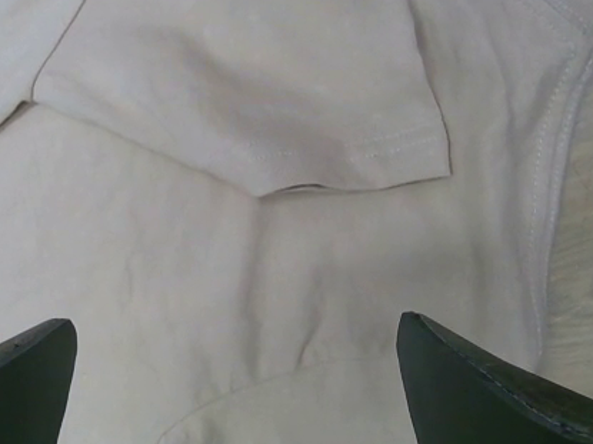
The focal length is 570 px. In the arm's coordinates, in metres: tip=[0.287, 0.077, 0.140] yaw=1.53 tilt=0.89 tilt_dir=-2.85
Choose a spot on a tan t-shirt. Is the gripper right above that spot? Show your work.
Tan t-shirt: at (233, 313)
Going straight down, the gripper lands at: (336, 286)
Gap right in the image ≈ -0.050 m
Gap up in the image ≈ -0.015 m
Image right, in the arm's axes = (cos(yaw), sin(yaw)) = (cos(1.53), sin(1.53)) = (0.041, 0.999)
Image up, in the arm's axes = (-sin(yaw), cos(yaw)) = (-0.999, 0.041)
Move = gap right * image right + gap up * image up = -0.050 * (0.041, 0.999) + (-0.015) * (-0.999, 0.041) = (0.013, -0.051) m
Target = tip + move = (0.287, 0.077) + (0.013, -0.051) = (0.300, 0.026) m
Distance to move = sqrt(0.013^2 + (-0.051)^2) = 0.053 m
Lined up (within 0.02 m)? 0.053 >= 0.02, so no
